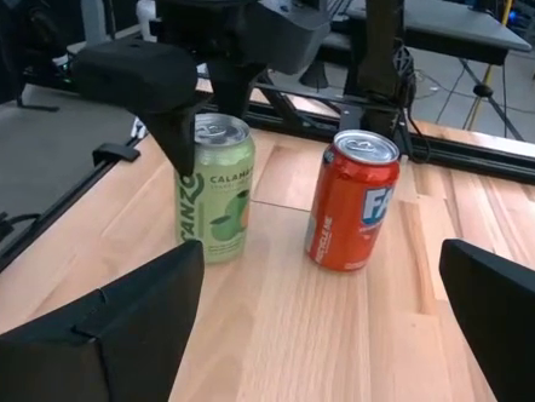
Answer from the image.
Using column numbers that increase to the right, is the column of the green can located at (213, 196) the smaller number compared with the orange-red can located at (354, 202)?
Answer:
yes
Suppose someone at the camera is told the green can located at (213, 196) is rightward of the orange-red can located at (354, 202). Were they told the truth?
Answer:
no
